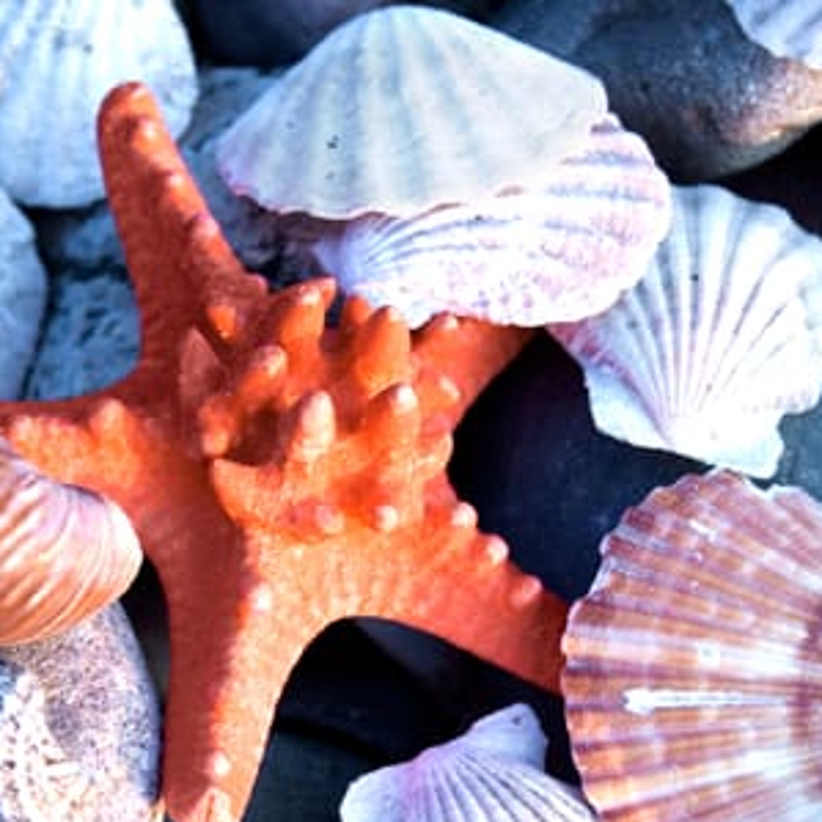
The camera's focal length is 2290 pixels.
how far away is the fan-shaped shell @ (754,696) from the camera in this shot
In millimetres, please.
about 309 mm
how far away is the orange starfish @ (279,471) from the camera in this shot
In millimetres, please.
about 303 mm
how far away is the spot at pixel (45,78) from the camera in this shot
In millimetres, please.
about 360 mm
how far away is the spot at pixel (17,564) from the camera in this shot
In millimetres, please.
about 280 mm
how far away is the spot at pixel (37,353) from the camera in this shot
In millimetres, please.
about 362 mm
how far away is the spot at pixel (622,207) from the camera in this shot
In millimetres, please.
about 331 mm
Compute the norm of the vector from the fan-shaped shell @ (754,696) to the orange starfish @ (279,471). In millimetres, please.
about 71 mm
